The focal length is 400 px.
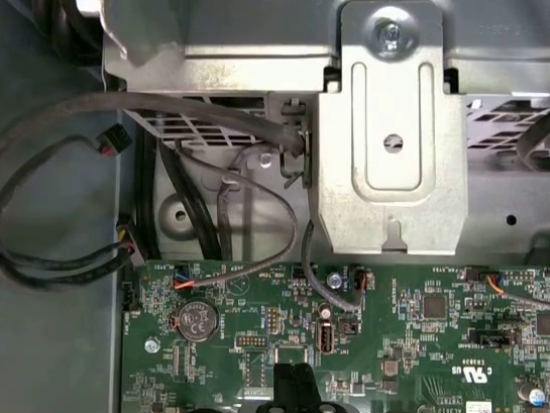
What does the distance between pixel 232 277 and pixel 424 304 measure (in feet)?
0.33

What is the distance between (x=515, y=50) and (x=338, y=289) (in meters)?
0.13

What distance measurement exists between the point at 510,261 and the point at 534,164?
7.3 cm

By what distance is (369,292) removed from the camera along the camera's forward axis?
0.21 metres

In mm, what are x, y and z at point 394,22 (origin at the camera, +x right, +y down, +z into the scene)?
(39, -61, 134)

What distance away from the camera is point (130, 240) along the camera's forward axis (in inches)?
7.56

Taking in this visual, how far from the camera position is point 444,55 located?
0.440 feet

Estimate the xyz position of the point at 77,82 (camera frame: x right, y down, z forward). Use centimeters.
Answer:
(-8.1, -5.1, 16.2)

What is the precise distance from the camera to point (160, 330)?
206 mm

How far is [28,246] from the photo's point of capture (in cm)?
13.0

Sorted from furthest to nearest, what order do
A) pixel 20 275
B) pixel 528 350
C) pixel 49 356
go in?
pixel 528 350 → pixel 49 356 → pixel 20 275

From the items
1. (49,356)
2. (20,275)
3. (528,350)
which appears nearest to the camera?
(20,275)

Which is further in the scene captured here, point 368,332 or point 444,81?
point 368,332

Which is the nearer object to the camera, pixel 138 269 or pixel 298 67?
pixel 298 67

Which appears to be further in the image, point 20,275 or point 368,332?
point 368,332

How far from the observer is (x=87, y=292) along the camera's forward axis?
0.570 ft

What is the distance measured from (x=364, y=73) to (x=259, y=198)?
0.354ft

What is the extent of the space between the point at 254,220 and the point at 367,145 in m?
0.11

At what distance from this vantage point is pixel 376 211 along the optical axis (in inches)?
5.06

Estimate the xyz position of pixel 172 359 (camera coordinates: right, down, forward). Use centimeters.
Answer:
(-5.4, 8.0, 20.5)

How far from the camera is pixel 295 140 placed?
137 mm

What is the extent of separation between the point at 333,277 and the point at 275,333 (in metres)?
0.04

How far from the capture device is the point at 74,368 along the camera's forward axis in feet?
0.53
